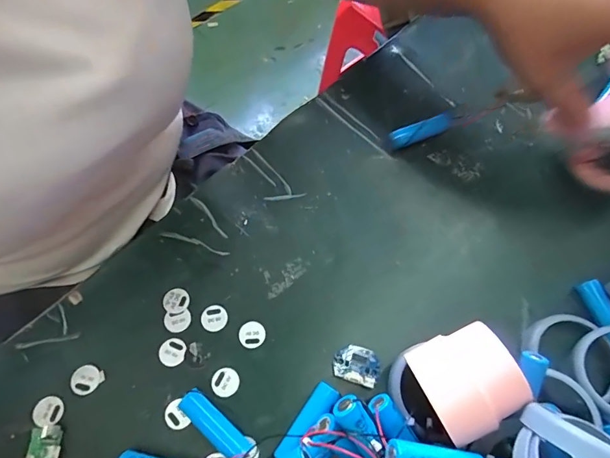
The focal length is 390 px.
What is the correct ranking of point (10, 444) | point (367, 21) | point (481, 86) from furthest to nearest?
point (367, 21)
point (481, 86)
point (10, 444)

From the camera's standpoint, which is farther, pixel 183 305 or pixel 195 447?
pixel 183 305

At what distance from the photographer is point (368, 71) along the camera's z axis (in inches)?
13.56

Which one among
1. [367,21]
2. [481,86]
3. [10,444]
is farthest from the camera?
[367,21]

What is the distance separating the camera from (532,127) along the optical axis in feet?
1.06

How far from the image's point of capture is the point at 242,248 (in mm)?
276

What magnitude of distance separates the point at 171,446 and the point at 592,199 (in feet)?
1.10

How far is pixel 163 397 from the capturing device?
23.8 cm

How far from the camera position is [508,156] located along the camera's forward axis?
1.057ft

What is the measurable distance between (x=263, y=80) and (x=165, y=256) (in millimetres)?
1191

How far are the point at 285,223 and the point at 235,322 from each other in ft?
0.25

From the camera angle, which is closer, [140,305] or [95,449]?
[95,449]

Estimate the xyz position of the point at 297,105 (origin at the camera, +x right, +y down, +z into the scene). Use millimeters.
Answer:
(-24, -399, 1290)

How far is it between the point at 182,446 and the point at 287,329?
0.09 meters

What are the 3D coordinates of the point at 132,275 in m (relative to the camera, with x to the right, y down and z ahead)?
(-0.116, 0.031, 0.266)

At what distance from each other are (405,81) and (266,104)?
3.341 feet

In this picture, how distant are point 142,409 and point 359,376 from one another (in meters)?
0.13

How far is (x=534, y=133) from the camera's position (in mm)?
317

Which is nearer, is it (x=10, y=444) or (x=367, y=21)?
(x=10, y=444)

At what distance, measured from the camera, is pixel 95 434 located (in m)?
0.23

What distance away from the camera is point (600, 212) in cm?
28.8

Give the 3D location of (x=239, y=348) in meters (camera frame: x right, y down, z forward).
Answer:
(-0.042, 0.076, 0.251)

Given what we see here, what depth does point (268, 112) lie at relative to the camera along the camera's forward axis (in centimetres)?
129.5
